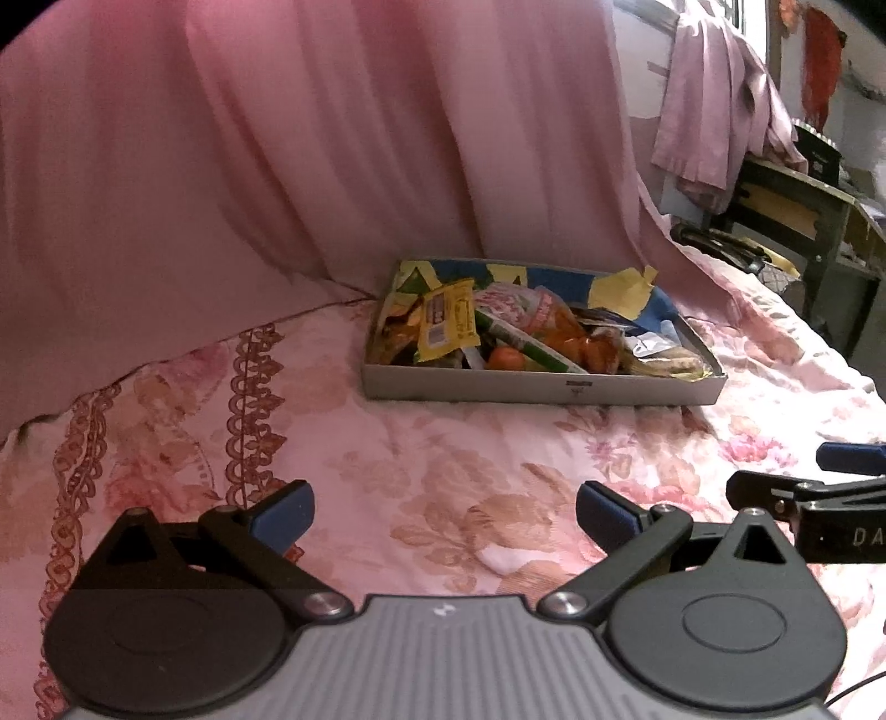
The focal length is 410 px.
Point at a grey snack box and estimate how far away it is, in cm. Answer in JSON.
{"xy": [382, 381], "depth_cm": 34.3}
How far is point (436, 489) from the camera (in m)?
0.282
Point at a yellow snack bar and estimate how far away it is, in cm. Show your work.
Location: (447, 326)
Edge pixels: (419, 323), (474, 317)
Size in pixels = √((474 − 419)² + (323 − 317)²) = 55 px
Real size ≈ 5.1 cm
Depth = focal length × real size ÷ size in pixels = 410 × 5.1 ÷ 55 = 38.0 cm
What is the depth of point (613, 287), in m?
0.532
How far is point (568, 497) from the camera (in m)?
0.283
